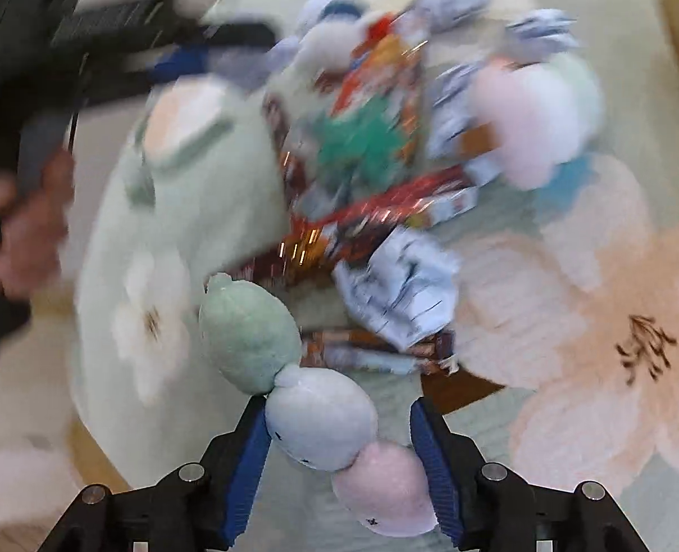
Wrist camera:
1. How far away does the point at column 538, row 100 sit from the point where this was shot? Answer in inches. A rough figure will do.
about 5 inches
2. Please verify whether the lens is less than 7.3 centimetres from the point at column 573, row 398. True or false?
false
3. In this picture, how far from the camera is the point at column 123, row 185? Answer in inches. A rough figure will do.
about 15 inches
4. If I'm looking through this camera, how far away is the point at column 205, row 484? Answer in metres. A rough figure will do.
about 0.07 metres
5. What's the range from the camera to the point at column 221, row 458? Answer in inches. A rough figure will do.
about 3 inches
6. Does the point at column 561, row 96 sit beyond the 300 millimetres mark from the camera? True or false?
false
